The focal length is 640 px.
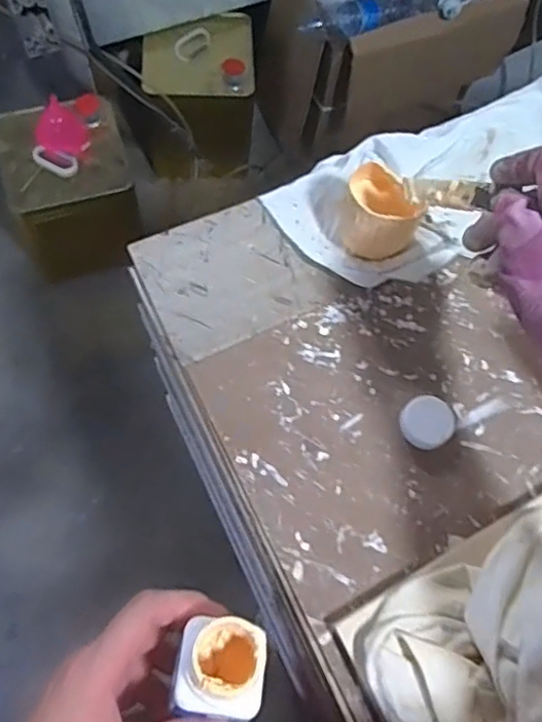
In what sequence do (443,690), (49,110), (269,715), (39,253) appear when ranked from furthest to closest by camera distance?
(39,253), (49,110), (269,715), (443,690)

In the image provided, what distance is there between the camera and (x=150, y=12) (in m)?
1.265

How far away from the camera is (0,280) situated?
1430 millimetres

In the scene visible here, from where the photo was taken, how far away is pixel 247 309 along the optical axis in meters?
0.489

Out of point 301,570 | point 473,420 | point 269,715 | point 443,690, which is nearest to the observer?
point 443,690

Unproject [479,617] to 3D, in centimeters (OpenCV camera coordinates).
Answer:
(12.2, 15.0, 38.3)

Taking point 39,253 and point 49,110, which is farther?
point 39,253

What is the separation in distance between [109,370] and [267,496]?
3.257 ft

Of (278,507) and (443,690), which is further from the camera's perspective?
(278,507)

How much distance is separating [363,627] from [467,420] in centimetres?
16.3

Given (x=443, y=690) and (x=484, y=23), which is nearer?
(x=443, y=690)

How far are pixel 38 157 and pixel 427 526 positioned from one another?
1.089 m

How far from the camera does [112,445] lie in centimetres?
133.7

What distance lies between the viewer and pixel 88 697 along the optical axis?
0.288m

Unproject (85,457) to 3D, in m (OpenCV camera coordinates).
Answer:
(-0.385, 0.199, 1.336)

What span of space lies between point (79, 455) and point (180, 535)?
273mm

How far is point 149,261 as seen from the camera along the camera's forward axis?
49.6cm

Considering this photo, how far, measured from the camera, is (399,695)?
0.371m

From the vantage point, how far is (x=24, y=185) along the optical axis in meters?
1.221

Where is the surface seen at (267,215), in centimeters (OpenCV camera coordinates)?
(-0.3, -12.1, 51.9)

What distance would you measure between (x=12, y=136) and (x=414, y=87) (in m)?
0.859

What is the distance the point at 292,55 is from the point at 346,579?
3.991ft

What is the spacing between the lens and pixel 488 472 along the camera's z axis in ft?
1.495
